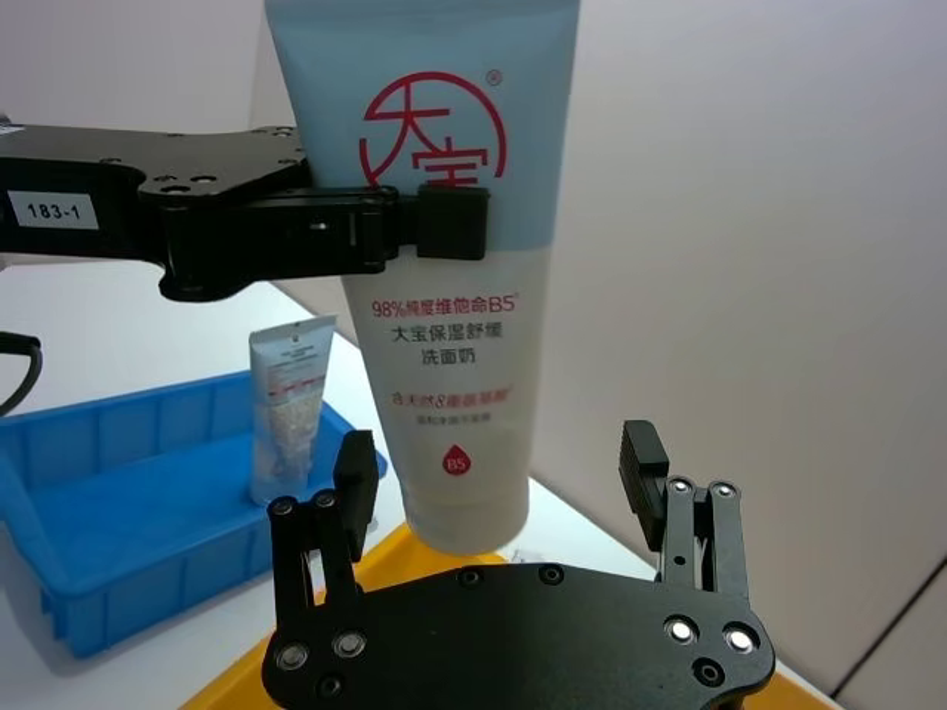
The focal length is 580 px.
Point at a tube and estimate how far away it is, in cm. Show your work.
Position in the image: (287, 354)
Edge pixels: (253, 410), (320, 410)
Span in the image = 320 - 253 = 67 px
Actual span ~ 5.2 cm
Distance from the camera = focal length * actual span / span in the image = 580 * 5.2 / 67 = 45.0 cm
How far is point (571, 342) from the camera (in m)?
0.579
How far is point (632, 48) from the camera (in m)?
0.473
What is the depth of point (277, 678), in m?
0.101
